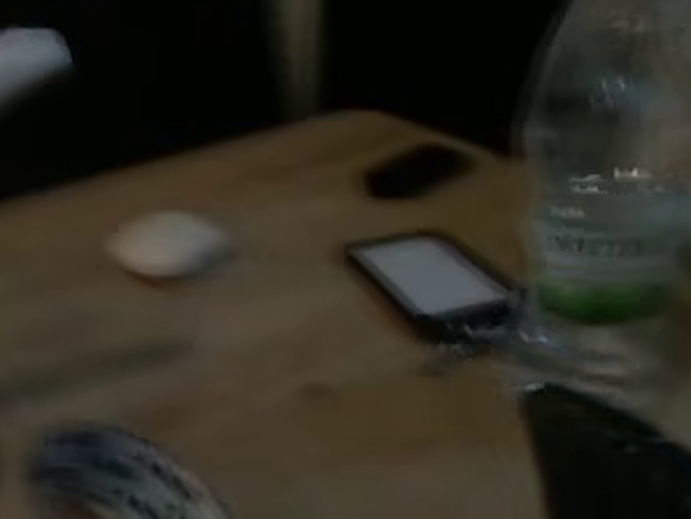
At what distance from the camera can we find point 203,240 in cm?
51.5

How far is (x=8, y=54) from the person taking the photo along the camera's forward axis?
327 millimetres

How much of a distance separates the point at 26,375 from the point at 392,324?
0.18m

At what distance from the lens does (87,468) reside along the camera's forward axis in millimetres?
318

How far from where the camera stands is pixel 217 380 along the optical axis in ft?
1.41

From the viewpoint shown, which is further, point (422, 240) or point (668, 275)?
point (422, 240)

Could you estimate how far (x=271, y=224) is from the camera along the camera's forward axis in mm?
574

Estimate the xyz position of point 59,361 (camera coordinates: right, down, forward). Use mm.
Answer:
(-136, 48, 435)

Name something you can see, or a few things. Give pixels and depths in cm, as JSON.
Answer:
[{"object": "dark phone", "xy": [438, 280], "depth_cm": 51.0}]

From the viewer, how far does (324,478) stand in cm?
37.6

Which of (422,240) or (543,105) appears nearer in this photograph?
(543,105)

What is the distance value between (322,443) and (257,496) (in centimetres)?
4.3

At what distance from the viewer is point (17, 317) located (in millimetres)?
467

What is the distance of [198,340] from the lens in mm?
458

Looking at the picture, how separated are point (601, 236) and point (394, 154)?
32.0 cm

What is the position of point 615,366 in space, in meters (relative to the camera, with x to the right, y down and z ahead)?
(0.108, 0.044, 0.403)

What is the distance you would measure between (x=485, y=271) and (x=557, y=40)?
0.585ft
